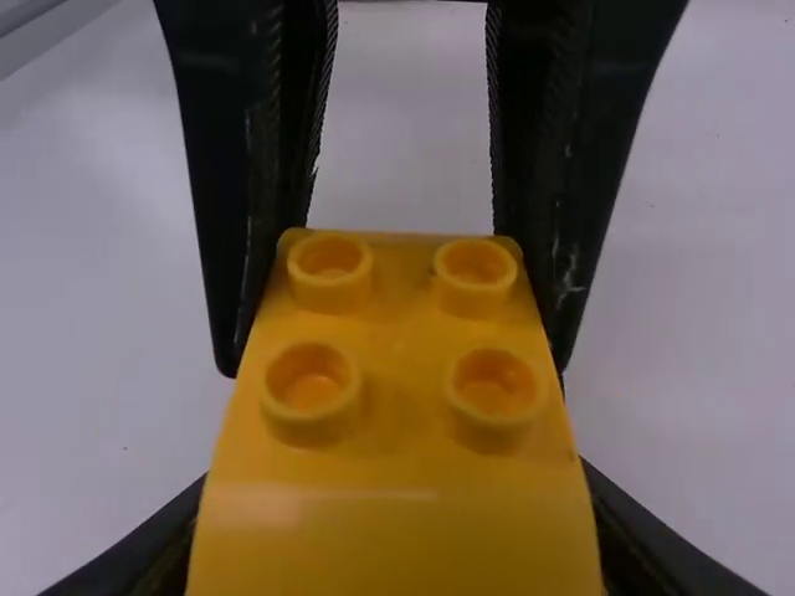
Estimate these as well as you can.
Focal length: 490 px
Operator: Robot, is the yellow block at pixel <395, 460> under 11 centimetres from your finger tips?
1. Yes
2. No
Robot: 1.
